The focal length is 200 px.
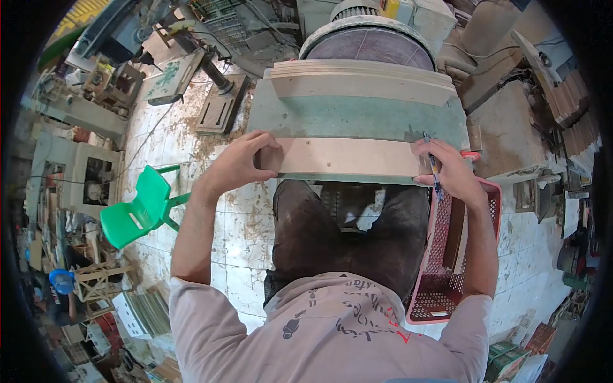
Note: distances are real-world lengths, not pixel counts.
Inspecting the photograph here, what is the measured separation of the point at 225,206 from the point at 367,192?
75.3cm

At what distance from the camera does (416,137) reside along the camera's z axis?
0.350 meters

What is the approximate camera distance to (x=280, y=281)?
1.504 feet

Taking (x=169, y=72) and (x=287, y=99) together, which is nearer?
(x=287, y=99)

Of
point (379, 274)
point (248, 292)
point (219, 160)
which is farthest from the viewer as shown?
point (248, 292)

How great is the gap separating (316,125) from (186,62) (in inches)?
27.39

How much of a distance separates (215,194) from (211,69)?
38.83 inches

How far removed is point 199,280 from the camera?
0.281 meters

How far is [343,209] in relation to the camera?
3.121 feet

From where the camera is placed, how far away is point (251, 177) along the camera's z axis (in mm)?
318

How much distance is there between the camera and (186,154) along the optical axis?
3.539 feet

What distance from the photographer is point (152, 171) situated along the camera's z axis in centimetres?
76.9

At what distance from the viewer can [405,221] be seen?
1.610 feet

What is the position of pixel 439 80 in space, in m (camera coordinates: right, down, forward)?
(0.275, -0.242, 0.287)

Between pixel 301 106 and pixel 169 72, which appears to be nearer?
pixel 301 106

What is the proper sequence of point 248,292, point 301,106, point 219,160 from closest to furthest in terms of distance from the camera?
1. point 219,160
2. point 301,106
3. point 248,292

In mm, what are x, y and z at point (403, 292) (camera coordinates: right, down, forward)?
(246, 248, 419)

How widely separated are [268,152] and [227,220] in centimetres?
77.5

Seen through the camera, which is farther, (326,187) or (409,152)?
(326,187)

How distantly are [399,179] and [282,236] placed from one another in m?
0.325

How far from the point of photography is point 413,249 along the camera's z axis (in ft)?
1.468

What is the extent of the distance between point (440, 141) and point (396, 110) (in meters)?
0.116

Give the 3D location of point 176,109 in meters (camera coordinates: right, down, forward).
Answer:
(-0.983, -0.644, 1.122)
